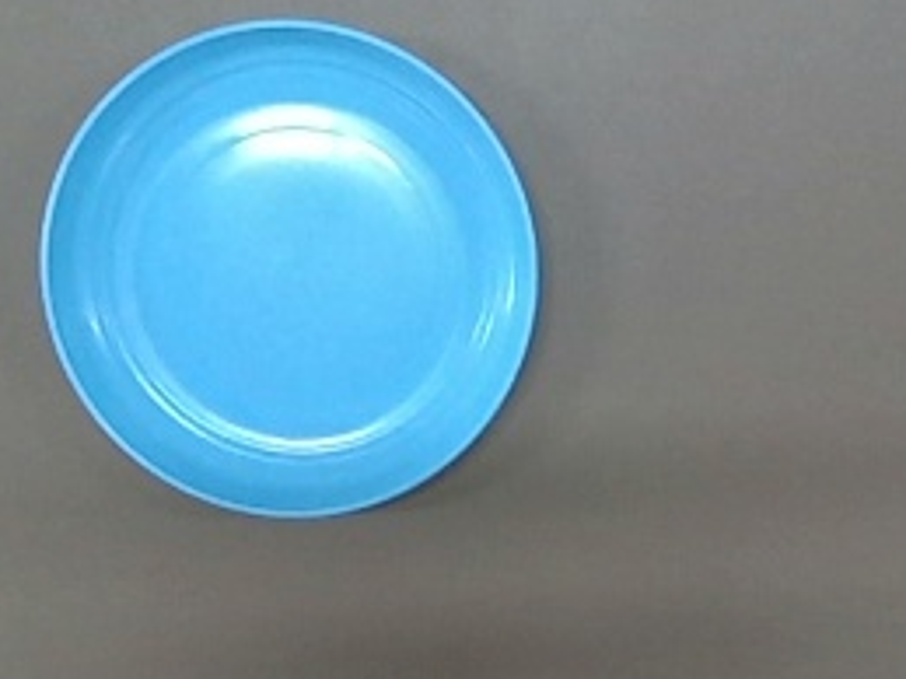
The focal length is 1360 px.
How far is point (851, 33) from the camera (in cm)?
54.7
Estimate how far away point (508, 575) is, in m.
0.583
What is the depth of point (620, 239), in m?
0.561
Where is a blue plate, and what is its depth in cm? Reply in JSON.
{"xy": [288, 267], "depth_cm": 55.6}
